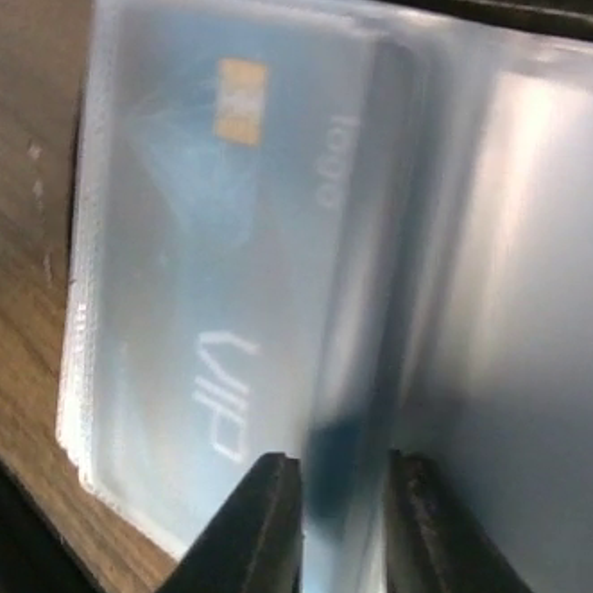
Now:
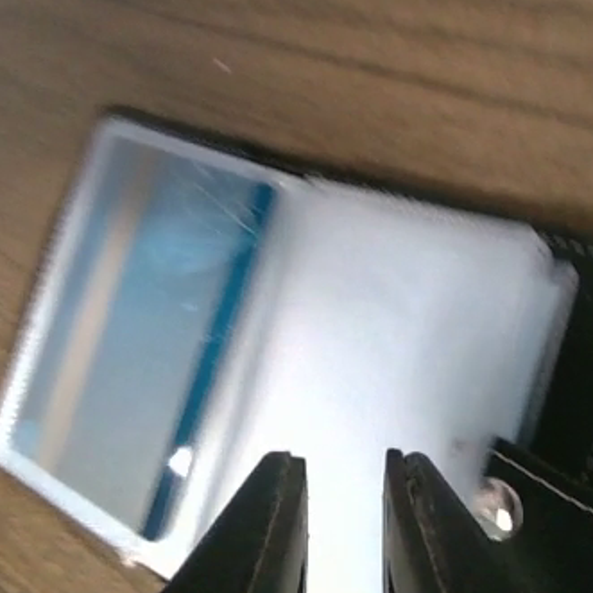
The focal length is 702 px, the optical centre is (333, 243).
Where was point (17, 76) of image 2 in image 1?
out of view
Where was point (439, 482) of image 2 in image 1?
on the gripper
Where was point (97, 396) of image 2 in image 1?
[195, 388]
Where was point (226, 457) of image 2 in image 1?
hidden
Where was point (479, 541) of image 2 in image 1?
on the gripper
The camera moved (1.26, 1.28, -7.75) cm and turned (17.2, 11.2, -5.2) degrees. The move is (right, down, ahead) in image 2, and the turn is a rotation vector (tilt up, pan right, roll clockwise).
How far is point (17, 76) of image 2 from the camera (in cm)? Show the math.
Match in image 1: out of view, so can't triangulate
Depth by eye: about 22.9 cm
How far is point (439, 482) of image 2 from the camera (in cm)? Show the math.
Match in image 1: it moves with the camera, so can't triangulate
Depth by eye: about 8.2 cm
